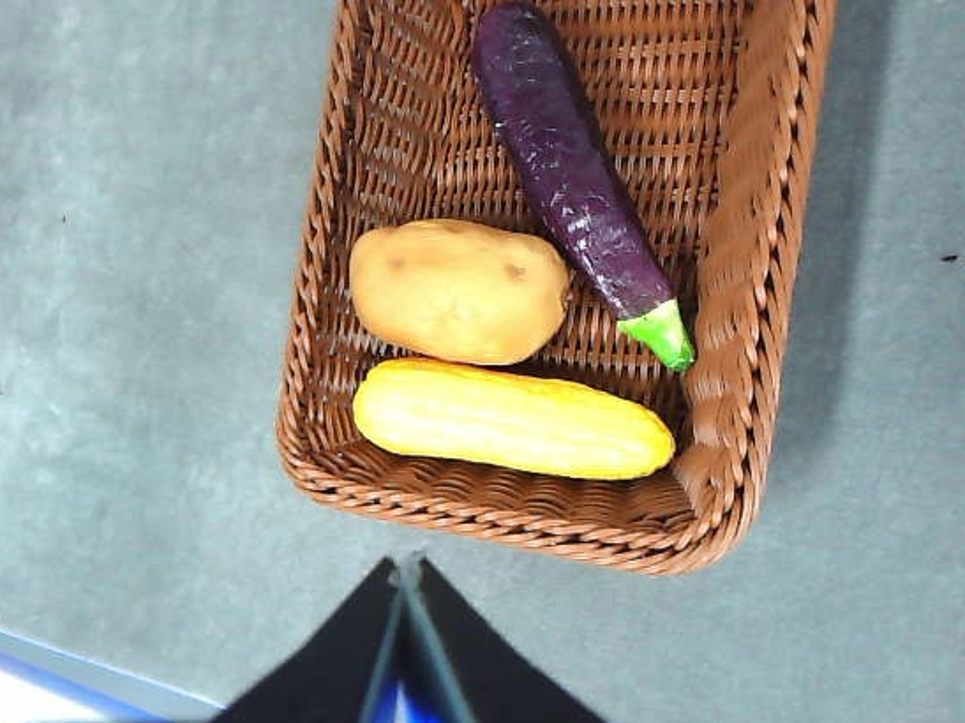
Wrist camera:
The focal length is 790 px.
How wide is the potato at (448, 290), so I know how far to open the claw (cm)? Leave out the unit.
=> 5.3
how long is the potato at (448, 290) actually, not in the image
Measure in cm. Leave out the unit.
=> 8.9
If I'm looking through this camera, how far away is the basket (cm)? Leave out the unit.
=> 33.7
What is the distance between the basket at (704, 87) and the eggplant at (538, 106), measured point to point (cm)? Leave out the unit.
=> 7.7
